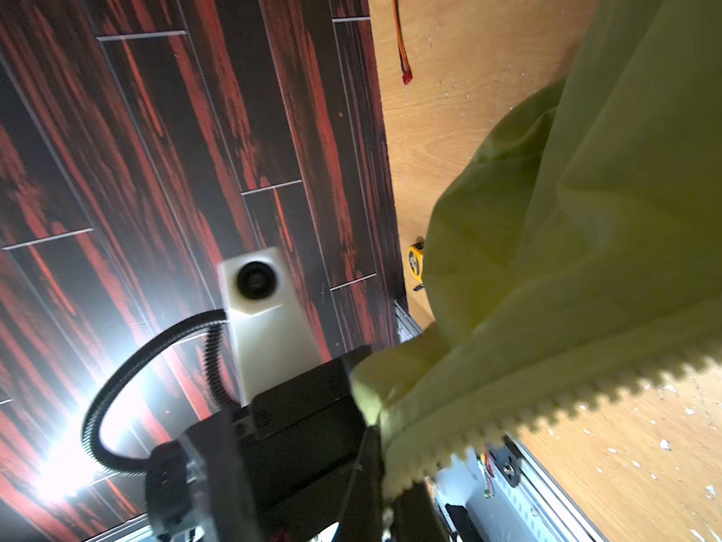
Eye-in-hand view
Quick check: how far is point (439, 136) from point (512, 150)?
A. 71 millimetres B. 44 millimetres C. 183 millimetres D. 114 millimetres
C

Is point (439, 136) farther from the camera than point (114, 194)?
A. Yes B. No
B

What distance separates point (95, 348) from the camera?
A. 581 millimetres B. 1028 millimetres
A

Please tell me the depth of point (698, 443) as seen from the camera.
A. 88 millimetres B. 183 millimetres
B

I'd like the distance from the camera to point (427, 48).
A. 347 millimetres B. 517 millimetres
A

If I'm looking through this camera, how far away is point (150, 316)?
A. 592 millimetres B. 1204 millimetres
A

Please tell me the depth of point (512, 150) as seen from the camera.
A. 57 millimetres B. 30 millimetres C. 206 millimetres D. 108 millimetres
C

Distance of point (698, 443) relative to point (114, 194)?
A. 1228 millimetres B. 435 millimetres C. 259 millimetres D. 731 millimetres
D

